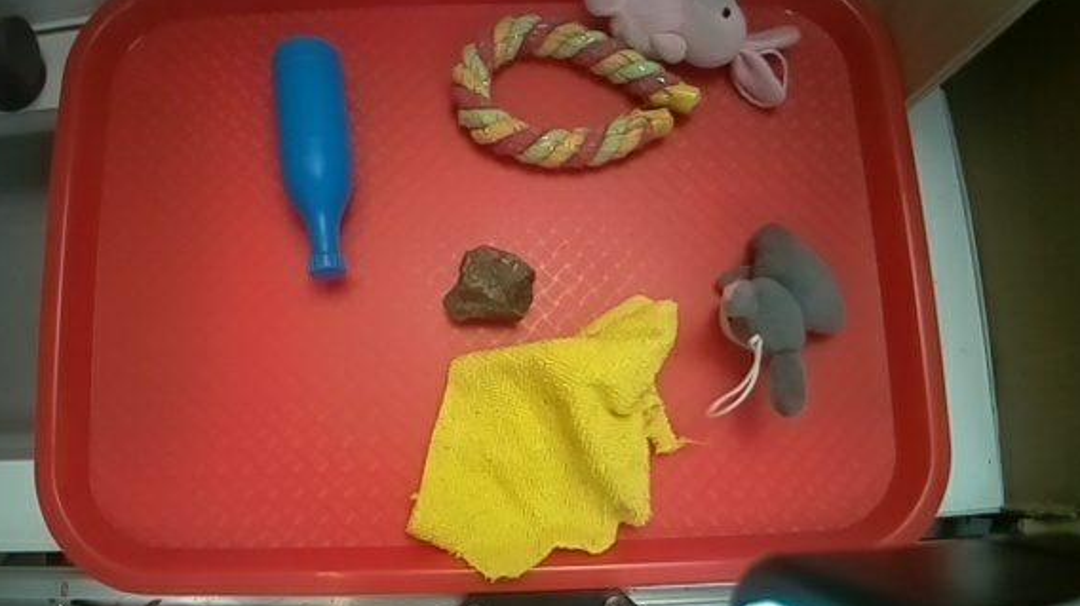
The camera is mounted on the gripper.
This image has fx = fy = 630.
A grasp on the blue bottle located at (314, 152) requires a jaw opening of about 3 cm.
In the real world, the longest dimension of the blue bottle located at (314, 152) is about 11 cm.
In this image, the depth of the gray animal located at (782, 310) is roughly 27 cm.
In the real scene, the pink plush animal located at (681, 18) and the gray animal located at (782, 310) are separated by 15 cm, point to point.
